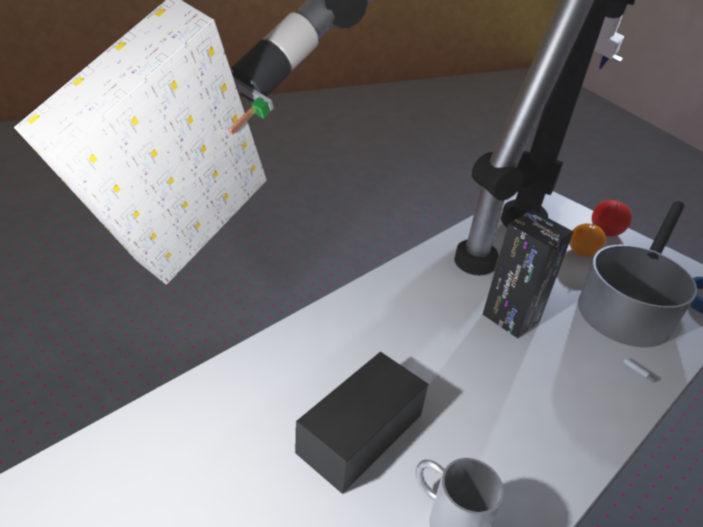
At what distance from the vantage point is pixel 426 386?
2.669 feet

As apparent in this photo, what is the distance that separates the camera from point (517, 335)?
0.997 meters

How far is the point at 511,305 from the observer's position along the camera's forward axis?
98.0 cm

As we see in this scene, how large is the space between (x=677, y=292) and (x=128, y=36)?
0.968 m

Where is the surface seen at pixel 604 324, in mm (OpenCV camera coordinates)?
(435, 105, 1013)

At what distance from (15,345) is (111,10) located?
1.963m

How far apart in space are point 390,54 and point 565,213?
114.59 inches

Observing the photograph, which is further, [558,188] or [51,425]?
[558,188]

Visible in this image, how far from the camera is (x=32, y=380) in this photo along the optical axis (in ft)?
6.041

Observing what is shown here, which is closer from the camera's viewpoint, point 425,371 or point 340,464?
point 340,464

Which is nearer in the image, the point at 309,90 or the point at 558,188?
the point at 558,188

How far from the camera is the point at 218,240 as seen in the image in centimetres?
248.8

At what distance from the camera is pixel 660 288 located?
108.4cm

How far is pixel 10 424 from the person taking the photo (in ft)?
5.617

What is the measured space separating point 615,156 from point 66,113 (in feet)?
11.174

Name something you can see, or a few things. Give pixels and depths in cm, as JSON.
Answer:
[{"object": "box", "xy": [359, 421], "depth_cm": 75.5}]

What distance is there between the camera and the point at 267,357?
36.36 inches

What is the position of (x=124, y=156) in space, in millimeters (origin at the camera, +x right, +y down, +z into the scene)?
(-232, -109, 602)
